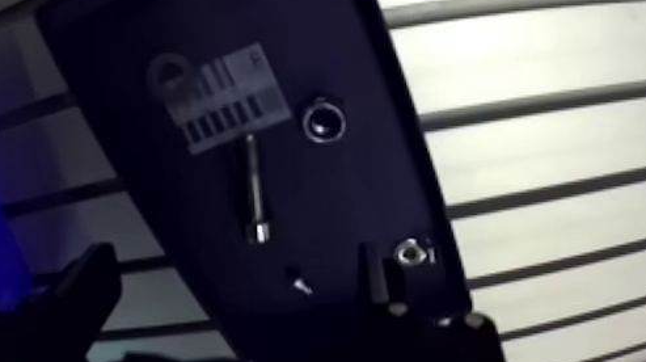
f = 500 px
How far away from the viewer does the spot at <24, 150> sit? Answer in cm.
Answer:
The spot at <24, 150> sits about 23.1 cm away.
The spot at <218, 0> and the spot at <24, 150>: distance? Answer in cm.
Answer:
They're about 13.4 cm apart.
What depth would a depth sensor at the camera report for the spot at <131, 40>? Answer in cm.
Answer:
About 20.0 cm from the camera.
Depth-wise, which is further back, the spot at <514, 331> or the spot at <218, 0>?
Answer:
It's the spot at <514, 331>.
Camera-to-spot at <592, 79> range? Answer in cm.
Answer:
Somewhere near 21.1 cm.
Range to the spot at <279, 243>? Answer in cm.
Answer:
24.7 cm, roughly.
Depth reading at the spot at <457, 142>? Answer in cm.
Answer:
It's roughly 23.0 cm from the lens.
